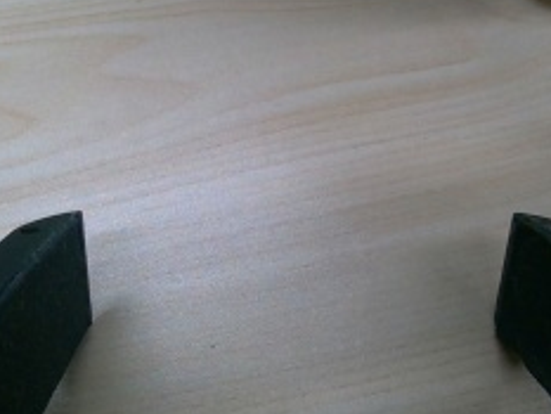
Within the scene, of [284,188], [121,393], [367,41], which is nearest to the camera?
[121,393]

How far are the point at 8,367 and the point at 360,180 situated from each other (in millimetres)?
80

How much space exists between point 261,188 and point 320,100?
0.029 metres

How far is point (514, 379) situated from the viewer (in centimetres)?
10.0

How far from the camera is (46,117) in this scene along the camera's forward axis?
4.89 inches

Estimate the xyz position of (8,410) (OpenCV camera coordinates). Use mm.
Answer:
(-35, 26, 64)

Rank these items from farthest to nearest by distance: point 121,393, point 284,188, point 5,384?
1. point 284,188
2. point 121,393
3. point 5,384

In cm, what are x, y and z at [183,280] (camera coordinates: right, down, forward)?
(-1.9, 1.5, 10.4)

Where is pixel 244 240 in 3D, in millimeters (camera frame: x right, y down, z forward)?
(-7, 7, 109)

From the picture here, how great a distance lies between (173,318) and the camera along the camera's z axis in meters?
0.100

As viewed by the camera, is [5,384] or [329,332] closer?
[5,384]

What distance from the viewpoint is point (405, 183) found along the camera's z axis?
0.117 meters

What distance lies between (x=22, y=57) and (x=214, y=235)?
7.8cm

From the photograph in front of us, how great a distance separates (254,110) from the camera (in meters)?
0.126

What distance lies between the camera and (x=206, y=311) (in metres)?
0.101

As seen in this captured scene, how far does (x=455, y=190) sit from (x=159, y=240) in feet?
0.217

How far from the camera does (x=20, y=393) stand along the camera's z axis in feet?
0.220

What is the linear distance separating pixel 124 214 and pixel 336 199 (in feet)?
0.154

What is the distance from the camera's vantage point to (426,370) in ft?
0.326

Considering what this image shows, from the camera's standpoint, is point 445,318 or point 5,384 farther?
point 445,318

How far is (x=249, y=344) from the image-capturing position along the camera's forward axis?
0.323ft

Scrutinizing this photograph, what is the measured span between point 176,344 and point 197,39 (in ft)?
0.278

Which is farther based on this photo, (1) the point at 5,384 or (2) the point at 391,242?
(2) the point at 391,242
